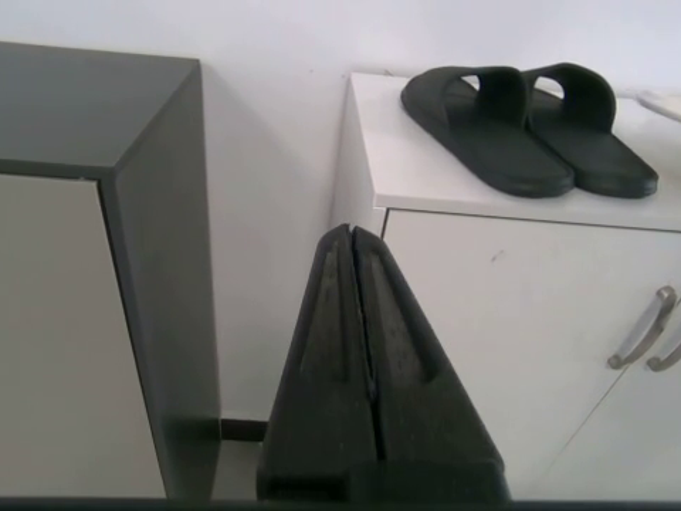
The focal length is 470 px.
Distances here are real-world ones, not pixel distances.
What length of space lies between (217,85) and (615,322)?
343 millimetres

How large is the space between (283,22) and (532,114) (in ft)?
0.65

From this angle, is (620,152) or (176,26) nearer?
(620,152)

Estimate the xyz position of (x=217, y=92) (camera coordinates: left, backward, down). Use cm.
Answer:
(10.5, -39.0, -13.8)

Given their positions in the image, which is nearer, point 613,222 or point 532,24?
point 613,222

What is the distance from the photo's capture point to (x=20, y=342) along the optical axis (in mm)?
283

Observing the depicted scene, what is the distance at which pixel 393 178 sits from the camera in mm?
247

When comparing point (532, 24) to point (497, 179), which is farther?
point (532, 24)

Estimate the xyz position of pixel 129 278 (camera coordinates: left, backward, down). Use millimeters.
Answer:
(121, -259, 13)

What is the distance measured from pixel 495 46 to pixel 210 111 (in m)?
0.24

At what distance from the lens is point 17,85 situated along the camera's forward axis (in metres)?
0.28

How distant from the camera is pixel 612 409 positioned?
1.176 ft

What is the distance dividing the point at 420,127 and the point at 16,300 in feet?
0.89

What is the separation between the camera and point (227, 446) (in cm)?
70.9

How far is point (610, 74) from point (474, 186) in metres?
0.26

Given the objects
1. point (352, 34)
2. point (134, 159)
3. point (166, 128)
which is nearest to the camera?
point (134, 159)

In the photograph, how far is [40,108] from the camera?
262 mm

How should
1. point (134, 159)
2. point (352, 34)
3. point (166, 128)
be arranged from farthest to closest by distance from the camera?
point (352, 34) → point (166, 128) → point (134, 159)

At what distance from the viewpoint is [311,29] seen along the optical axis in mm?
366

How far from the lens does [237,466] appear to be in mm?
691

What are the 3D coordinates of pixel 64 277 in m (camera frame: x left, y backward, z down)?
(0.157, -0.253, 0.012)

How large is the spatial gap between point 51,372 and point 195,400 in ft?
0.63

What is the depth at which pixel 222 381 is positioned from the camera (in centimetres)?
62.9
